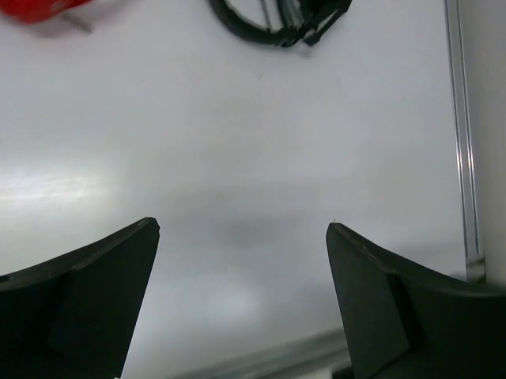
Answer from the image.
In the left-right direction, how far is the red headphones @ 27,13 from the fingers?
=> left 20.0 cm
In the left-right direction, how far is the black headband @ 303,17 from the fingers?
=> right 6.6 cm
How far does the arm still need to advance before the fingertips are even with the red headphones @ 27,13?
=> approx. 21.8 cm
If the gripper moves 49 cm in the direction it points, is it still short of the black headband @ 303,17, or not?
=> no
